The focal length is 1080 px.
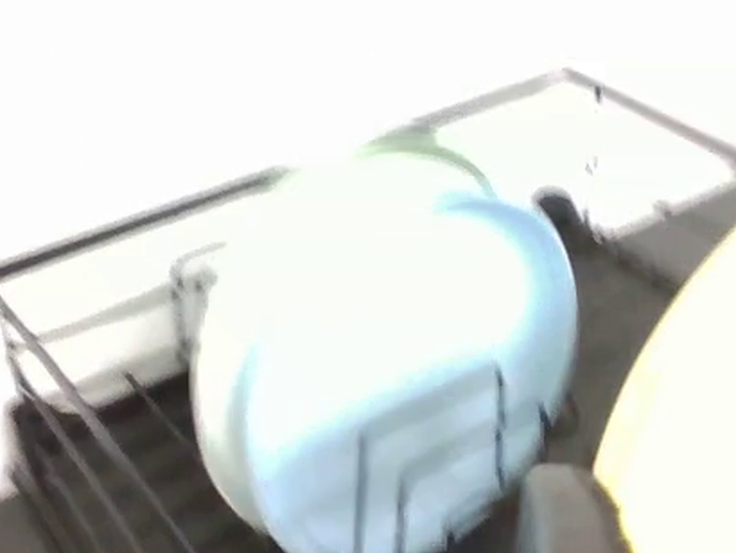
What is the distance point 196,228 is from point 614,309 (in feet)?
0.967

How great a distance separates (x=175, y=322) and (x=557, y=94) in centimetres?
29.1

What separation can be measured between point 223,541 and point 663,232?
42.2 centimetres

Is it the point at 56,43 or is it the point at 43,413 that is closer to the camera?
the point at 56,43

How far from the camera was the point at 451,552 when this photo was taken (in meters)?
0.575

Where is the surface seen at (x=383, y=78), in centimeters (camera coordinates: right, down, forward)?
(0.9, -11.5, 63.0)

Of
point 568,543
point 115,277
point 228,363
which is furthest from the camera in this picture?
point 115,277

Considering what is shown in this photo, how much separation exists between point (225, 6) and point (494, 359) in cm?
22.4

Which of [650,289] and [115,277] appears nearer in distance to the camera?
[115,277]

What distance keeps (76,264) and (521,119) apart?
0.306m

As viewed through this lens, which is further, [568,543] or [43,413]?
[43,413]

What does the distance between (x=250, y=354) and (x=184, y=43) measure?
0.568ft

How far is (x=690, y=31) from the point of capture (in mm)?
767

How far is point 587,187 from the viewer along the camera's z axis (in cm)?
78.1

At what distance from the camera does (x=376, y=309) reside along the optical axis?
504mm

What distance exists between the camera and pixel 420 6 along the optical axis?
2.036 feet

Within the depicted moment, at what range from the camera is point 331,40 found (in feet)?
1.955

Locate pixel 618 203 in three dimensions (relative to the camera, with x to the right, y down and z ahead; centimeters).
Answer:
(18.4, -5.4, 81.0)

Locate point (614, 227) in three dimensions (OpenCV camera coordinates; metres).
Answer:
(0.183, -0.037, 0.820)

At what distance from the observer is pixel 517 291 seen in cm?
53.5

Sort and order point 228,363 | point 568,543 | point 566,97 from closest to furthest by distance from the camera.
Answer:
point 568,543 → point 228,363 → point 566,97

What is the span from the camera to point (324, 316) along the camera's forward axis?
492 mm

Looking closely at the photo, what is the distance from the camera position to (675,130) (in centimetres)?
78.7
